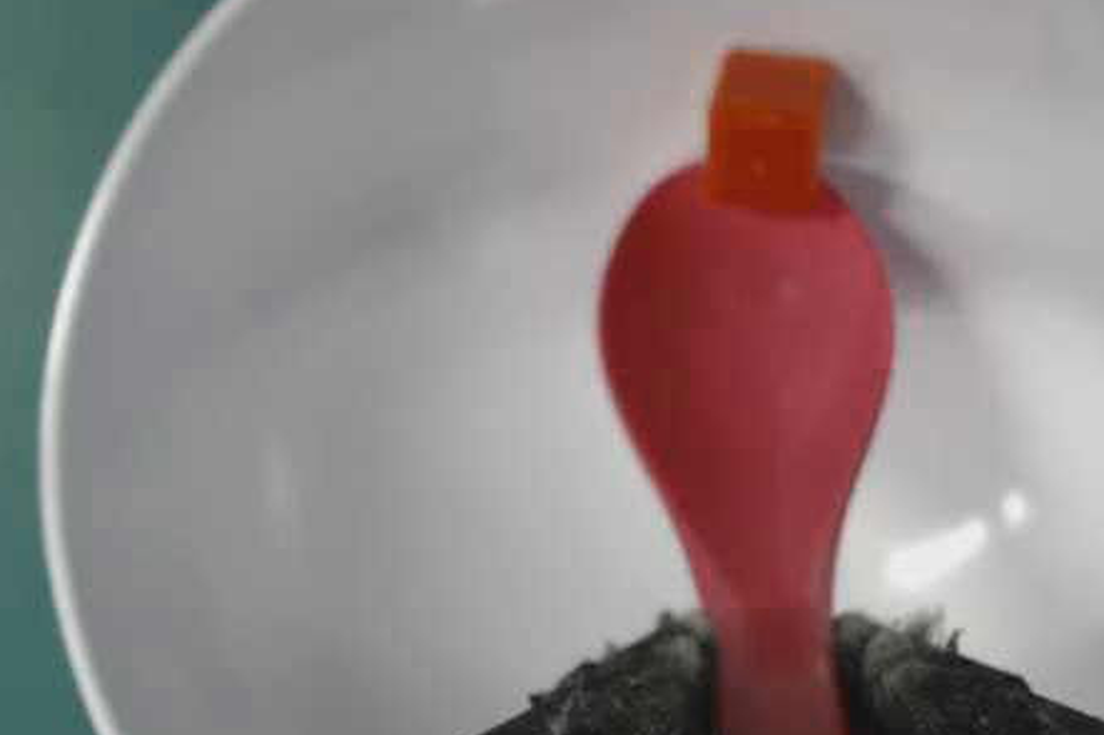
The width across the red block works out to 1.4 centimeters.
The distance between the lens and the red block is 19.4 centimeters.
